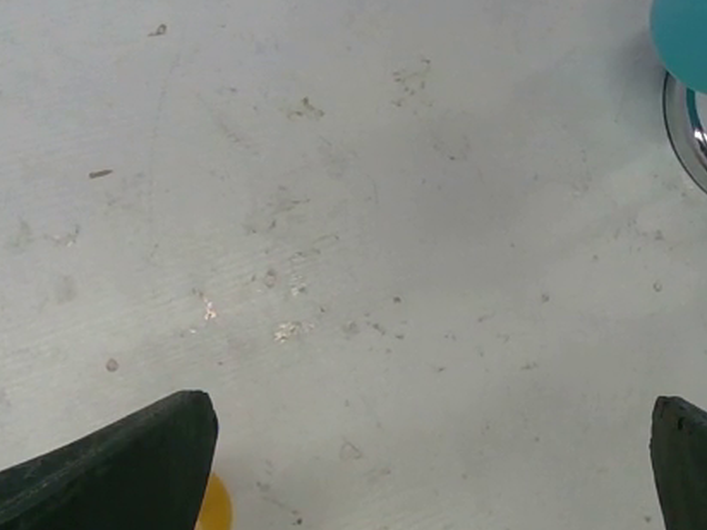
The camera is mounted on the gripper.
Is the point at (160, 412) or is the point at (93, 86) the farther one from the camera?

The point at (93, 86).

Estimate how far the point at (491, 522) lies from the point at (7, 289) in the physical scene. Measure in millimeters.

~308 mm.

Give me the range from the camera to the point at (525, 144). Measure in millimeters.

~475 mm.

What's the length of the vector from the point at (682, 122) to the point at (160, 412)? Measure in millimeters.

~441 mm.

